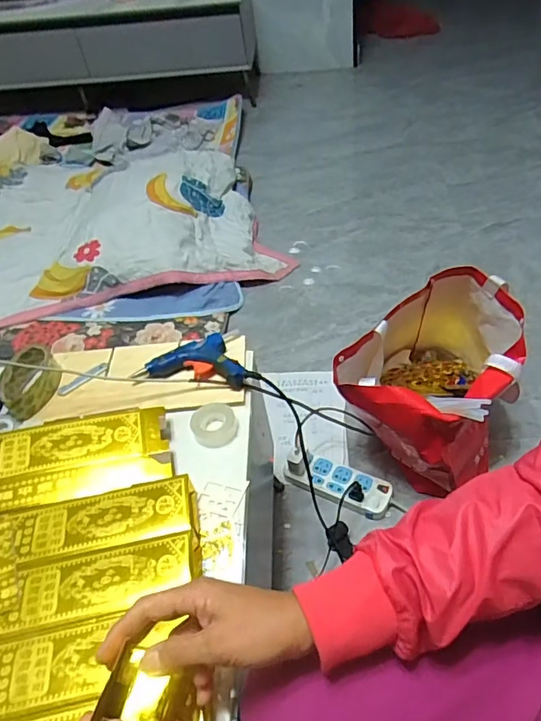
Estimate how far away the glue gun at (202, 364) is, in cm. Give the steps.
Edge pixels: (146, 363), (253, 374)
Actual span ≈ 14.4 cm
Apparent span = √((253 − 146)² + (374 − 363)²) = 108 px
Focal length ≈ 510 px
Depth = focal length × actual span ÷ apparent span = 510 × 14.4 ÷ 108 = 68.0 cm
